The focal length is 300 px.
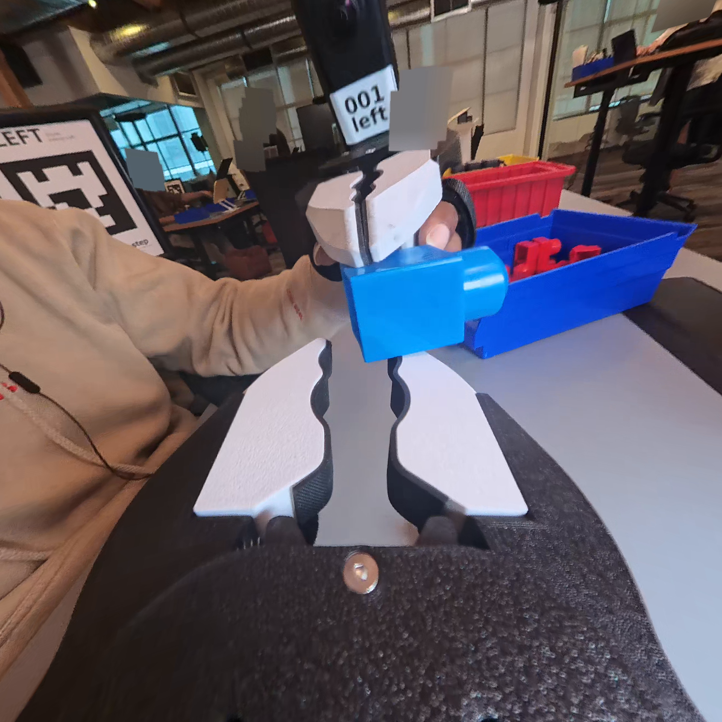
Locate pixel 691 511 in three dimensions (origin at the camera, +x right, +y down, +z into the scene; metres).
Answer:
(0.230, 0.105, 0.211)

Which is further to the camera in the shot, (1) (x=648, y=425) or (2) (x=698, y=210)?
(2) (x=698, y=210)

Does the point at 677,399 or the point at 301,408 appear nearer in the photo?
the point at 301,408

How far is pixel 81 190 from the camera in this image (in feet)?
1.995

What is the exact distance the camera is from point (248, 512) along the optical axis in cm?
6.2

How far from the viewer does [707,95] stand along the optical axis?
2.274 metres

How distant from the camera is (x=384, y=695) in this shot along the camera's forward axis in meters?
0.038

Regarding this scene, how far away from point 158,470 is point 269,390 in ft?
0.114

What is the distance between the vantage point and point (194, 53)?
4617 mm

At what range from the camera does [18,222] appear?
290mm

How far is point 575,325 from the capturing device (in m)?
0.401

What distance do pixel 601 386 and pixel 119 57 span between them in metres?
6.631

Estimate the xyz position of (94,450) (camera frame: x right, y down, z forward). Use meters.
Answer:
(-0.264, 0.089, 0.300)

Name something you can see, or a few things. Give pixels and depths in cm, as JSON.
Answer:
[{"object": "blue bin", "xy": [609, 289], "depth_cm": 37.7}, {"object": "bright blue block", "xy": [410, 304], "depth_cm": 10.3}]

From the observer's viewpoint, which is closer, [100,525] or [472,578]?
[472,578]

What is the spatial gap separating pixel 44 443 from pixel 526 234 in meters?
0.695

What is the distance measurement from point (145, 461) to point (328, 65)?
39.9 centimetres

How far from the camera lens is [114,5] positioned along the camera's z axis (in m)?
3.678
